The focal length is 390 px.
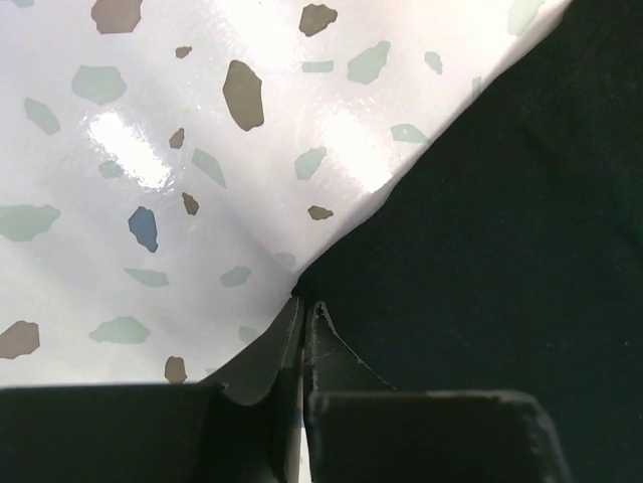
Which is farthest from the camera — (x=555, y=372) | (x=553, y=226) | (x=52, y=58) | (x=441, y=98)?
(x=555, y=372)

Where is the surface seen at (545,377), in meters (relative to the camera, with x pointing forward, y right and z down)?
(0.183, 0.103, 0.063)

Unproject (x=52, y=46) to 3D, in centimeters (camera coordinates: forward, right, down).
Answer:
(11.4, -8.1, -5.8)

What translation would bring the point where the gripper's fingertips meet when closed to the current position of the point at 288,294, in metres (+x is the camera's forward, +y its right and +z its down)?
(0.001, -0.007, -0.006)

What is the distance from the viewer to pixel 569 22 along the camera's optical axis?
0.136 meters

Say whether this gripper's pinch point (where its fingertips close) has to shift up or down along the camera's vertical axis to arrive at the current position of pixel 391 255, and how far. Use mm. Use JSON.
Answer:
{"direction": "up", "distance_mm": 20}

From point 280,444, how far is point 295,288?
85 millimetres

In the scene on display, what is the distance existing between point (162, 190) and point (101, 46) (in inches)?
1.78

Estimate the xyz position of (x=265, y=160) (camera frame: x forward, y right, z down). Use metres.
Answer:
(0.133, -0.021, -0.029)

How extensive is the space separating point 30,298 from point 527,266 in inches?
7.40

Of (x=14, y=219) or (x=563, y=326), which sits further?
(x=563, y=326)

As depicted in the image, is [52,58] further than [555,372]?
No

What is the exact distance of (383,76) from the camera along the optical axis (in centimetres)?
13.1

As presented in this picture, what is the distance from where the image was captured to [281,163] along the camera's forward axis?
13.4 centimetres

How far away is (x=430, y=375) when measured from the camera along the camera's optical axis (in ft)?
0.566

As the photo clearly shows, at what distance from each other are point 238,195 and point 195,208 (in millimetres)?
15

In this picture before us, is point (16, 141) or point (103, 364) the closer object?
point (16, 141)

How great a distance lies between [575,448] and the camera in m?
0.201

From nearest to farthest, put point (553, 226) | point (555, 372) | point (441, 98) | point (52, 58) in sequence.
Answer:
point (52, 58) → point (441, 98) → point (553, 226) → point (555, 372)

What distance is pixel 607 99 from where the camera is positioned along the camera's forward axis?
0.146 meters

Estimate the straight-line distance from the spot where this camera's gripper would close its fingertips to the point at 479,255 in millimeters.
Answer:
72

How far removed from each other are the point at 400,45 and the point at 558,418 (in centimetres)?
18.8

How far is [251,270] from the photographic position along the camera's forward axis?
0.471ft

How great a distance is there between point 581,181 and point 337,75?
10.5 cm

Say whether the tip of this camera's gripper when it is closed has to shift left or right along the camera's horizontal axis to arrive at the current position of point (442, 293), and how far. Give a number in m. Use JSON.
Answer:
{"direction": "right", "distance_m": 0.055}

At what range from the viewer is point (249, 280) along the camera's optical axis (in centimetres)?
14.5

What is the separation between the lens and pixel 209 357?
0.151 m
